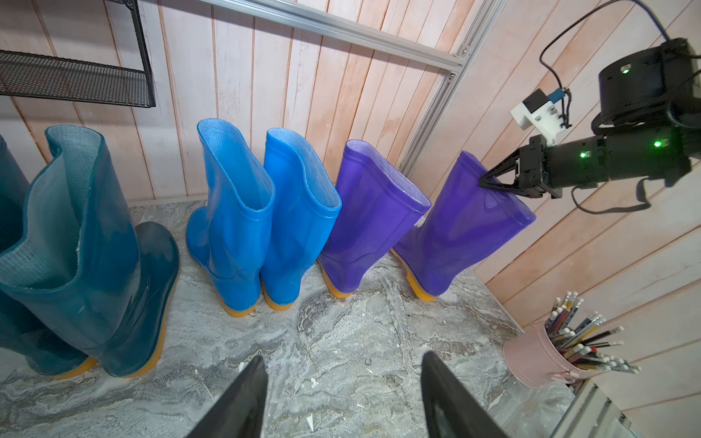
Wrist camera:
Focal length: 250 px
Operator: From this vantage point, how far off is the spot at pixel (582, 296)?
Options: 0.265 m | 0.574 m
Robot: 0.574 m
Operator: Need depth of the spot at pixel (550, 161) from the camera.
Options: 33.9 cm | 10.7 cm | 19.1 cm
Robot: 33.9 cm
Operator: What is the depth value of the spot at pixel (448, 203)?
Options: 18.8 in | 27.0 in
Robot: 18.8 in
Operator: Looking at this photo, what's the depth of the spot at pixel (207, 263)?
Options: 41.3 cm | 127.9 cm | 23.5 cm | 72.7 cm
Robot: 41.3 cm
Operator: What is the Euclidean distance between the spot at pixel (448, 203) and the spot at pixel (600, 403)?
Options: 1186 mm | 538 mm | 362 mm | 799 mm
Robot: 538 mm
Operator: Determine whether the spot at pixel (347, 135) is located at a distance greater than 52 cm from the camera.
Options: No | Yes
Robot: Yes
